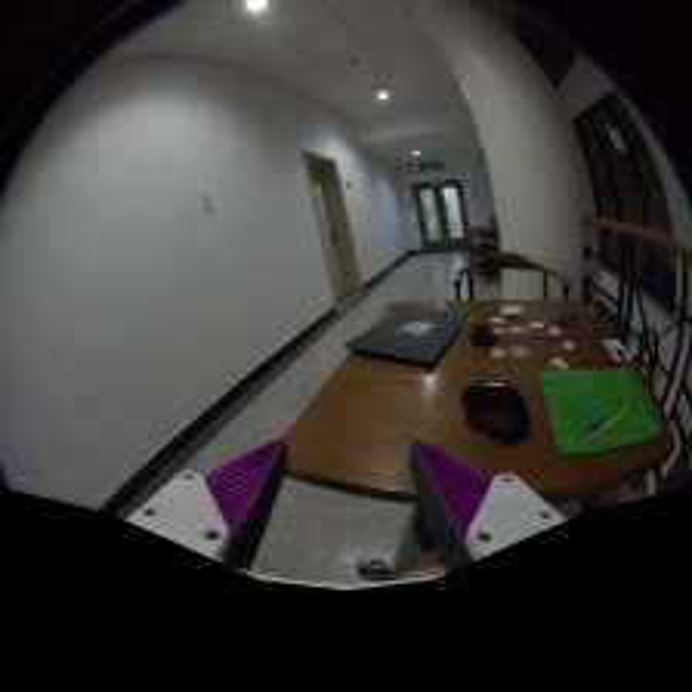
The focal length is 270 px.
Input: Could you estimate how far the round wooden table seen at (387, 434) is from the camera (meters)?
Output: Approx. 0.37 m
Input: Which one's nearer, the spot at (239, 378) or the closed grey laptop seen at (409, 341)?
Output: The closed grey laptop seen at (409, 341)
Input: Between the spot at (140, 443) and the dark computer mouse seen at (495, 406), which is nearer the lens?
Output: The dark computer mouse seen at (495, 406)
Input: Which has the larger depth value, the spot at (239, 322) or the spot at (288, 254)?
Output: The spot at (288, 254)
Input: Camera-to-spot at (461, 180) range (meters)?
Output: Approx. 5.17 m
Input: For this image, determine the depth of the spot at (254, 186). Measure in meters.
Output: Approx. 1.90 m
